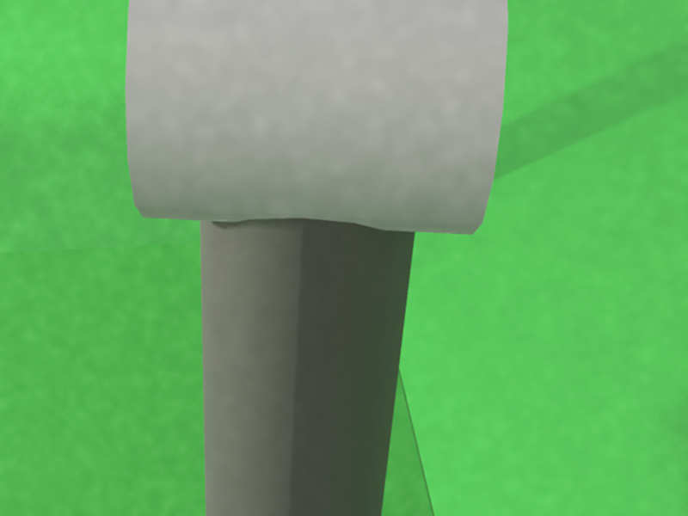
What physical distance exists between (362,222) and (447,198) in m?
0.03

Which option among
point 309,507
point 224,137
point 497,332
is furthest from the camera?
point 497,332

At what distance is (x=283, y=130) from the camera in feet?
1.17

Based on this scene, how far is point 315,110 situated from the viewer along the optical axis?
35.4 cm

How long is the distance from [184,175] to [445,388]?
1.53 metres

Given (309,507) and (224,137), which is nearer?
(224,137)

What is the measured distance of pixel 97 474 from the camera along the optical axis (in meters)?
0.89

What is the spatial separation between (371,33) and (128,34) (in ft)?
0.23

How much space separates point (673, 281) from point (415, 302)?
0.45 m

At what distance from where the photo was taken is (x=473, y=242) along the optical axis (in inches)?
83.63

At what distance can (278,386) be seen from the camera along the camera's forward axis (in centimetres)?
43.8

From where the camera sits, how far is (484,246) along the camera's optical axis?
211.9 centimetres

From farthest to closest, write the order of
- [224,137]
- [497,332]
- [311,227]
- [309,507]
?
[497,332]
[309,507]
[311,227]
[224,137]

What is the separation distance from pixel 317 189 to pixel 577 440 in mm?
1509

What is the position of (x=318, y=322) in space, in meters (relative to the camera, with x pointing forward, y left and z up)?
(0.418, 0.009, -0.022)

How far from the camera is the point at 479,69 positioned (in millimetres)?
353

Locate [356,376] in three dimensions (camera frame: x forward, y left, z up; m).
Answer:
(0.442, -0.004, -0.042)

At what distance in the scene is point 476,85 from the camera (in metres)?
0.35

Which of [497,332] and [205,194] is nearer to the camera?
[205,194]

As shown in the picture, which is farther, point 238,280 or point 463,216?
point 238,280

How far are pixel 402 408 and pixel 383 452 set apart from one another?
1.536 feet

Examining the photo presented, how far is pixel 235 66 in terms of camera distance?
0.35m

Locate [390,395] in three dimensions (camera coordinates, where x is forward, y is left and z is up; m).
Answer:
(0.470, -0.018, -0.052)
